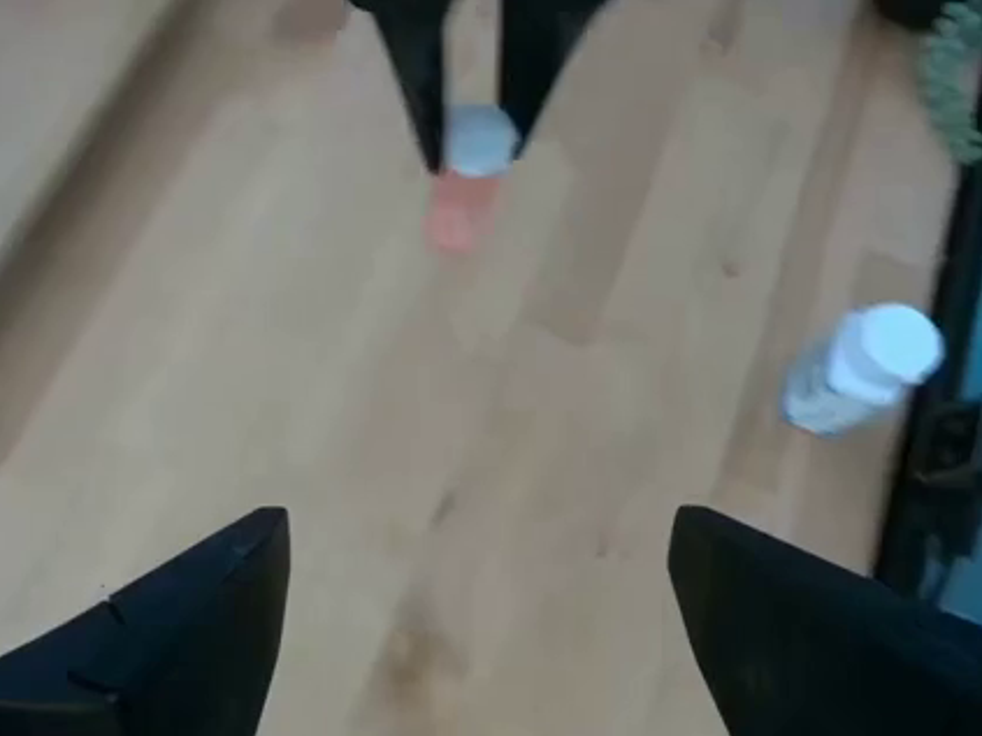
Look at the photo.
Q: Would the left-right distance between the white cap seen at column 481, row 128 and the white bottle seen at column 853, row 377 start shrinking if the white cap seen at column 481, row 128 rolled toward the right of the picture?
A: Yes.
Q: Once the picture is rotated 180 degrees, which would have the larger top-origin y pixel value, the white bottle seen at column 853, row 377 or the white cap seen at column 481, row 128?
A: The white cap.
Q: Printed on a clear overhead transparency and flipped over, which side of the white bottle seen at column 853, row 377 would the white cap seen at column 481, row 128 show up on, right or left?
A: Right.
